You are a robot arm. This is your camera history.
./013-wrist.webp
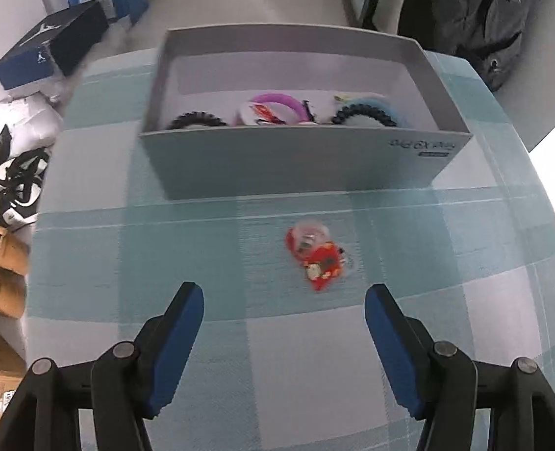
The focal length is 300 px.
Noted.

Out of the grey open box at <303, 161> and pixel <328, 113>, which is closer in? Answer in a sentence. It looks like the grey open box at <303, 161> is nearer.
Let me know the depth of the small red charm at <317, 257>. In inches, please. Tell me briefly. About 6.3 inches from the camera.
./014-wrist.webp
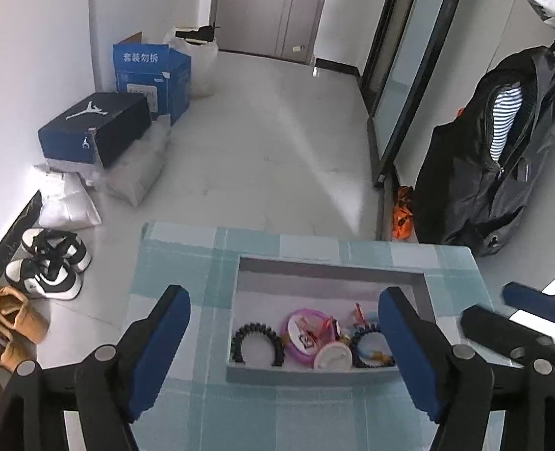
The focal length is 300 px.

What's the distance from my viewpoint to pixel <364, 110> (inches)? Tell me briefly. Approximately 66.5 inches.
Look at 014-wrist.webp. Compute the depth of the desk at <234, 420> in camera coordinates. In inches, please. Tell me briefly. Depth: 8.4 inches.
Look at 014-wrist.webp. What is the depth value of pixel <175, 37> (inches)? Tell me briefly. 45.5 inches or so.
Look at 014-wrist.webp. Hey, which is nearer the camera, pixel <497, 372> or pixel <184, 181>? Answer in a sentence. Pixel <497, 372> is in front.
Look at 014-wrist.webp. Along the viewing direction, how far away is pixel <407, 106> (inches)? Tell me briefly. Somewhere near 35.2 inches.
